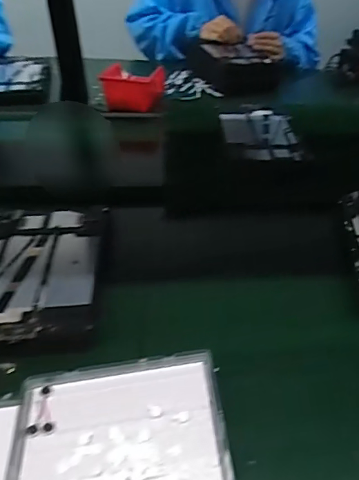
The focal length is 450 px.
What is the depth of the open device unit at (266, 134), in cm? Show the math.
Edges: (223, 136), (297, 137)
Actual size ≈ 14.1 cm
Size in pixels = √((297 − 223)² + (137 − 136)²) = 74 px
Depth = focal length × actual size ÷ size in pixels = 450 × 14.1 ÷ 74 = 85.7 cm
